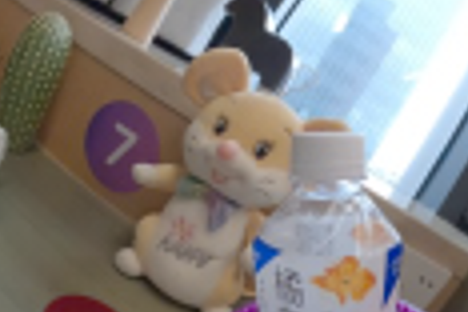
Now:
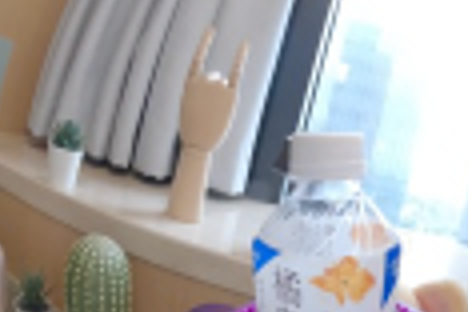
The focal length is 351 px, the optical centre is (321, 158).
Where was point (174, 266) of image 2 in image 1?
[106, 58]
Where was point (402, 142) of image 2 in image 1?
[364, 73]
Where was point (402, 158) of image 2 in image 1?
[359, 87]
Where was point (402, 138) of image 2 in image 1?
[365, 69]
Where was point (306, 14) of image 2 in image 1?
out of view
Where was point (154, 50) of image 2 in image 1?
out of view
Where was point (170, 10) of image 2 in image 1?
out of view
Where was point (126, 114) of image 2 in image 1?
out of view
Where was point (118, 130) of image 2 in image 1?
out of view
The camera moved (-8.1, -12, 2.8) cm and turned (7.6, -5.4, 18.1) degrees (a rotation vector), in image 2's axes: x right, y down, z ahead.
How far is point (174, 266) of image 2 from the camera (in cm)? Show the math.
Match in image 1: (106, 58)
Lens distortion: too large to triangulate
Depth by eye ≈ 38.2 cm
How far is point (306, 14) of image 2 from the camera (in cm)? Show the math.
Match in image 1: out of view, so can't triangulate
Depth by eye ≈ 90.5 cm
